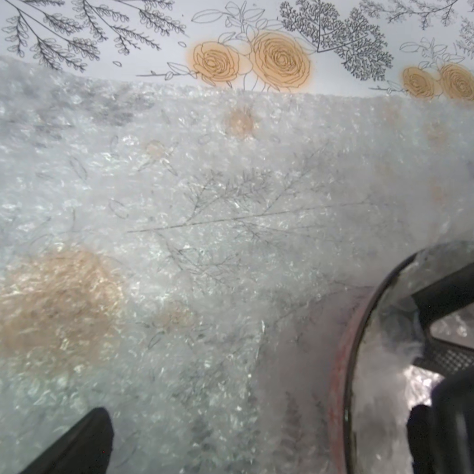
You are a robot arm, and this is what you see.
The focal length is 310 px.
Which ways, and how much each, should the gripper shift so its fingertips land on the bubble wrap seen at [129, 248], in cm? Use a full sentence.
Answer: The hand-frame displacement from the fingertips to the bubble wrap seen at [129, 248] is 5.5 cm to the left, 2.7 cm up and 5.6 cm forward.
